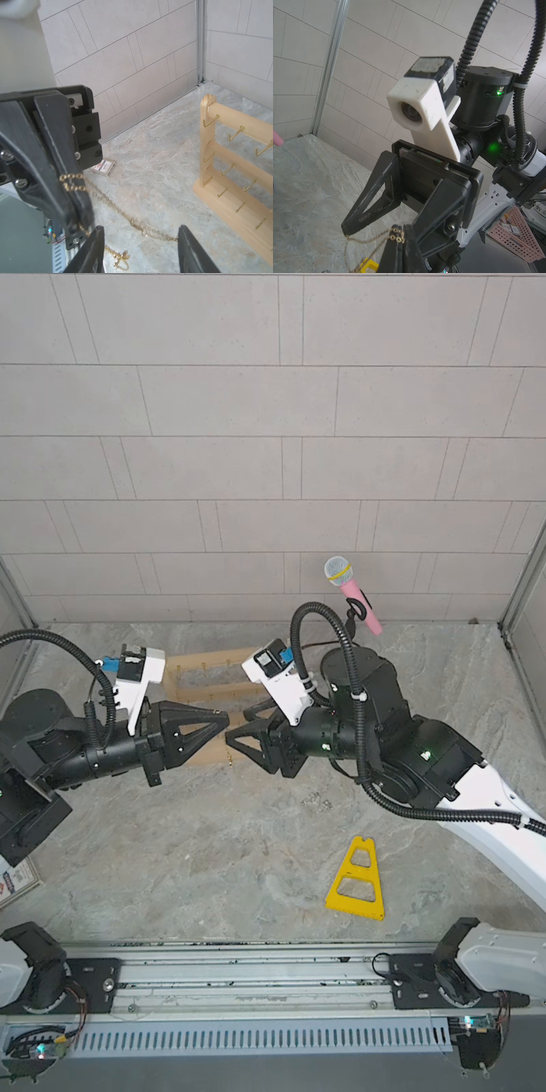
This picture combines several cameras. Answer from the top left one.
[request] Before grasping the jewelry display stand near (247, 126), what lateral and vertical alignment move is needed in m? Return JSON. Count right and up as positive.
[reply] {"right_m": 0.152, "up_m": 0.012}
[request] Is the jewelry display stand near (247, 126) beyond where the jaws end up after a 0.33 m advance along their pointing direction? Return JSON.
[reply] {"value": false}
